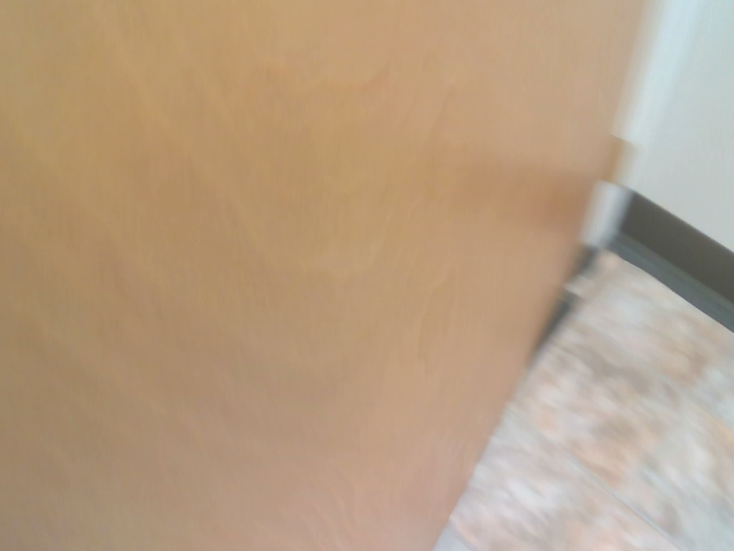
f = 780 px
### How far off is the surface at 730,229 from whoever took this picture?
1170 millimetres.

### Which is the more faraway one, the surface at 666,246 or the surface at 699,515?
The surface at 666,246.

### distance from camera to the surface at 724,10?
937 millimetres.

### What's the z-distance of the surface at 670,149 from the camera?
1133 millimetres.

